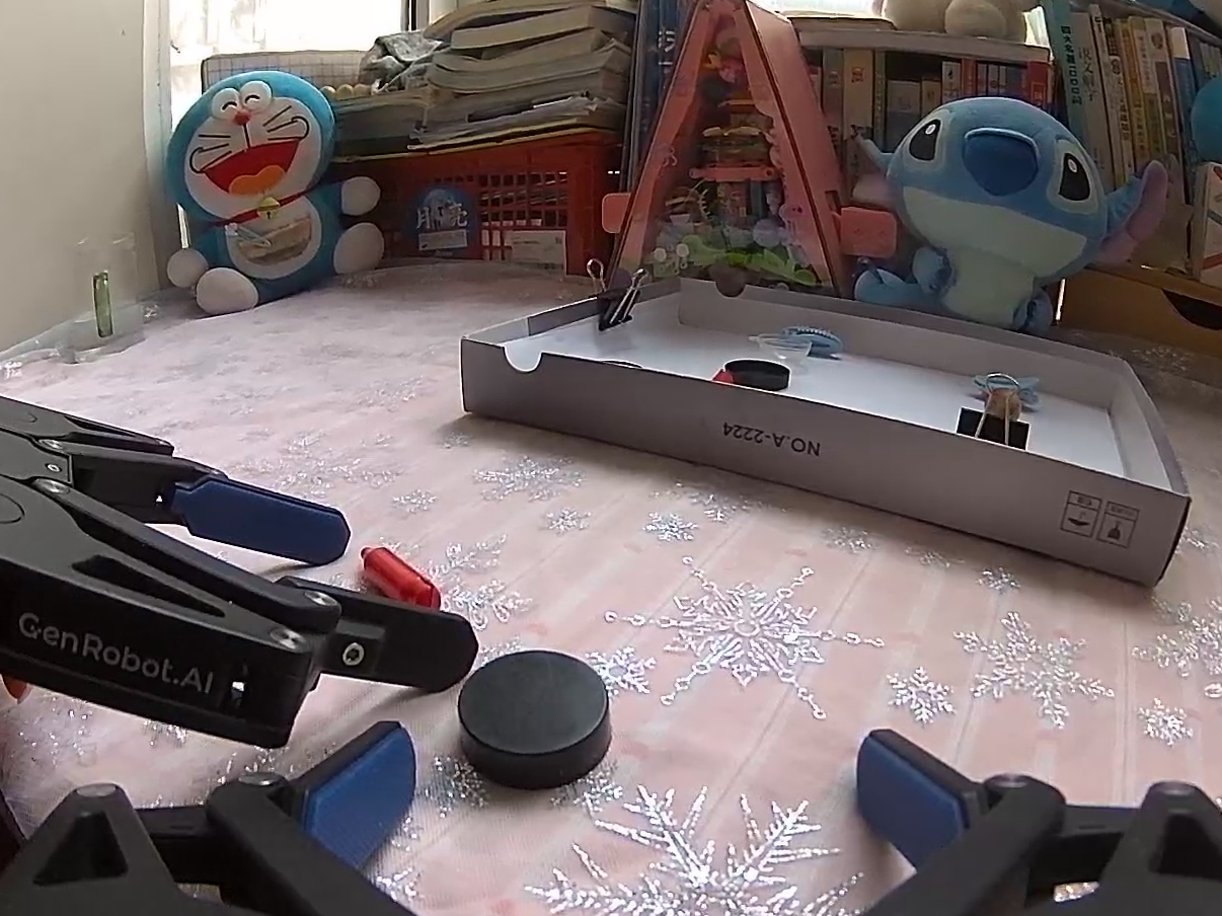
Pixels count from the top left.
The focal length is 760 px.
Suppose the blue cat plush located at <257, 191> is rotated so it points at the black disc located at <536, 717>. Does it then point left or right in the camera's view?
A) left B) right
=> B)
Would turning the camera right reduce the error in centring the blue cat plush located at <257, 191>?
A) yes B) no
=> B)
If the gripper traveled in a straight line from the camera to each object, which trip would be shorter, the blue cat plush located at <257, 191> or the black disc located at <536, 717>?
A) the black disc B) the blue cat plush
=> A)
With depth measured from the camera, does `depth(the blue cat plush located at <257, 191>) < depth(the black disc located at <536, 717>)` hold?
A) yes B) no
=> B)
